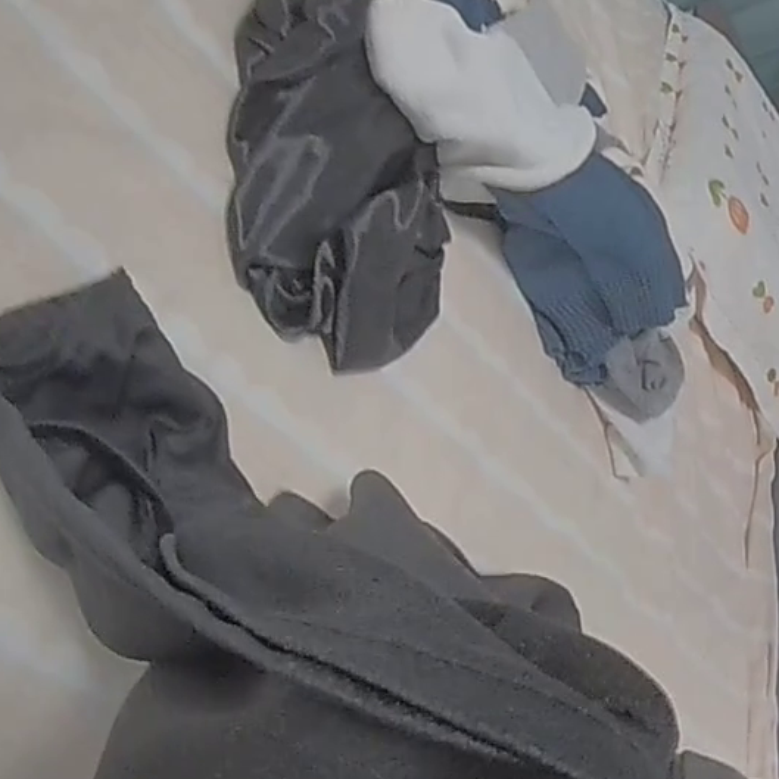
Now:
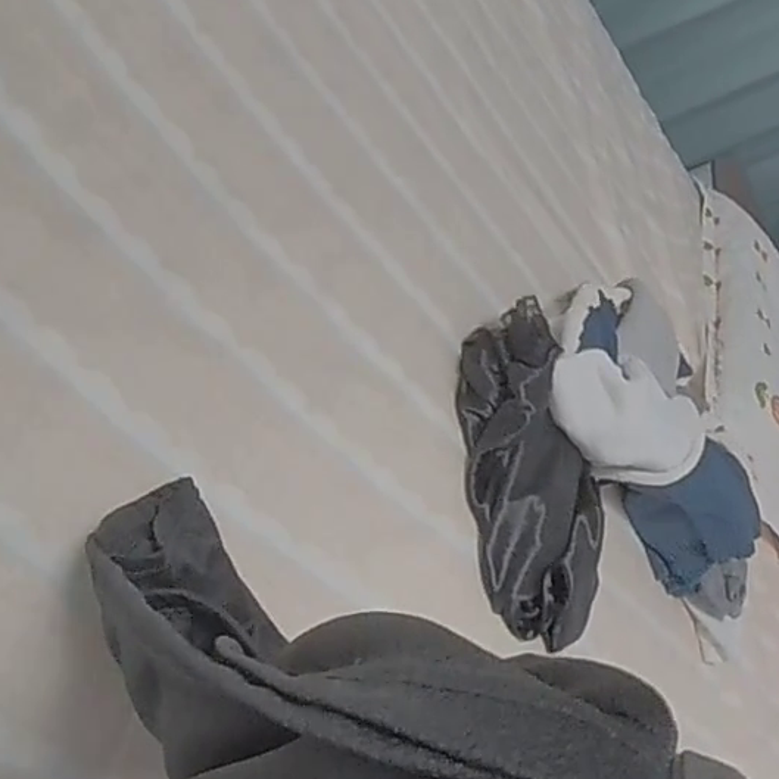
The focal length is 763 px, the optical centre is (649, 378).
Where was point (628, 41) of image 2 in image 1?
out of view
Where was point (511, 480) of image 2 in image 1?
[286, 117]
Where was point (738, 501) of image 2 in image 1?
[647, 243]
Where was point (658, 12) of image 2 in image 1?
out of view
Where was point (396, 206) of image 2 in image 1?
out of view
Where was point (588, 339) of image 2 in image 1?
out of view
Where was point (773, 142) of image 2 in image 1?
out of view
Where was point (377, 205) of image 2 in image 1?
out of view
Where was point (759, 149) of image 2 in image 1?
out of view
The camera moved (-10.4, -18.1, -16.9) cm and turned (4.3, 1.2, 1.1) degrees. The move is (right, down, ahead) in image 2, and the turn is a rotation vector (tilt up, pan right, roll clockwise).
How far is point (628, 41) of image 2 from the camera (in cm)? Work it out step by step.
In image 1: out of view, so can't triangulate
Depth ≈ 164.2 cm
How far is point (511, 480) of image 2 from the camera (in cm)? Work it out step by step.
In image 1: (286, 117)
Lens distortion: too large to triangulate
Depth ≈ 54.8 cm
